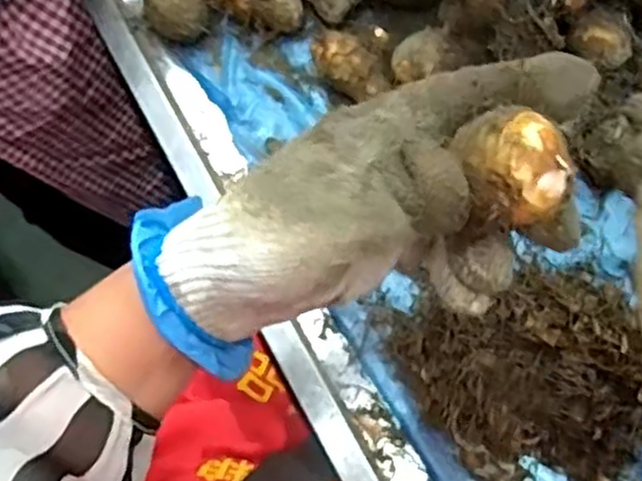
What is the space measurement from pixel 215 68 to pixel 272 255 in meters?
0.34

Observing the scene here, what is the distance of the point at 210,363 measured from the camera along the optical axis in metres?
0.32

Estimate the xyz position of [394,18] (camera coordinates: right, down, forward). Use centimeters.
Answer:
(5.8, -17.1, 57.0)

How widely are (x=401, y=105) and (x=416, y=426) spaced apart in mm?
263

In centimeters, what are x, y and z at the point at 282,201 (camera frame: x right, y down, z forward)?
(-1.3, -1.4, 27.7)

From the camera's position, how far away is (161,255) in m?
0.31

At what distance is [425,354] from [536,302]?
0.259ft

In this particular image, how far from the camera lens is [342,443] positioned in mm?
473

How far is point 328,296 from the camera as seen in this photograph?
315mm

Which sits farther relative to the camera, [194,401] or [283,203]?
[194,401]

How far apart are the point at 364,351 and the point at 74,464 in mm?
229

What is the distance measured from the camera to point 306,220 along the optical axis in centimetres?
27.1

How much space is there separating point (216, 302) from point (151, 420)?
68mm

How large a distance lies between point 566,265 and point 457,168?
0.932ft

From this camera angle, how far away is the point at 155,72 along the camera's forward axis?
0.57 meters

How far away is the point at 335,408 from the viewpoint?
48.1 cm

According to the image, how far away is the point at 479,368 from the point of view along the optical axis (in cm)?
45.8

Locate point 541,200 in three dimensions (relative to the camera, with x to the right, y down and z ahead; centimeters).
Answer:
(7.3, -1.3, 24.0)

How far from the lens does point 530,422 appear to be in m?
0.45
